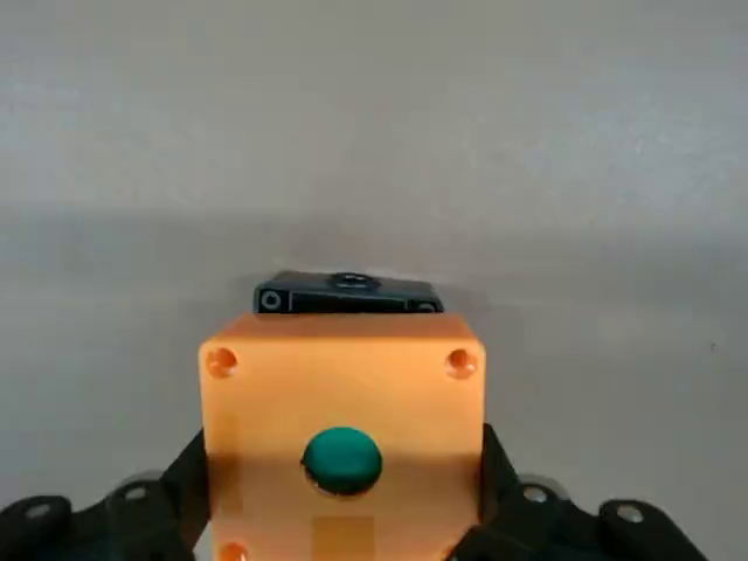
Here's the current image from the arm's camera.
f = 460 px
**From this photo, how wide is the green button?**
22 millimeters

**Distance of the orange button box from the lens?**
122 millimeters

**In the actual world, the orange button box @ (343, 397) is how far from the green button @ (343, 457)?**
18 millimeters

